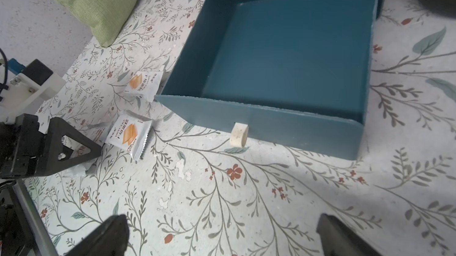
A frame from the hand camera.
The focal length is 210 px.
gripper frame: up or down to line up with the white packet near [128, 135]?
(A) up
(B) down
B
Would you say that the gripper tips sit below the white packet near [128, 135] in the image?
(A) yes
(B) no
A
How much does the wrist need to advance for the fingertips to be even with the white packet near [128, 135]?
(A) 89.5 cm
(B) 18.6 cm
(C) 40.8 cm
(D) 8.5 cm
B
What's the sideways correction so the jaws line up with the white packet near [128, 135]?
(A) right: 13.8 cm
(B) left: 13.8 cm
B
